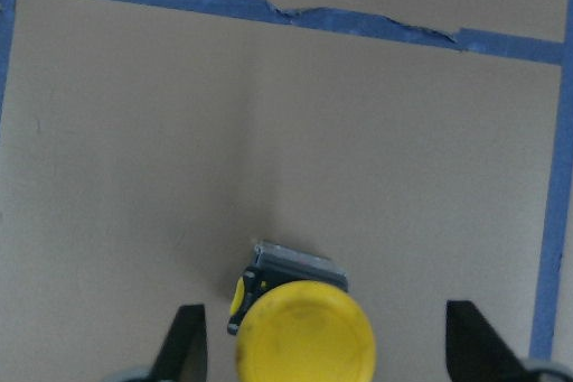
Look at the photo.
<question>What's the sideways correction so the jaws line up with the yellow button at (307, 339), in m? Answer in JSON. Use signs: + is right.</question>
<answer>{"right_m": -0.006}</answer>
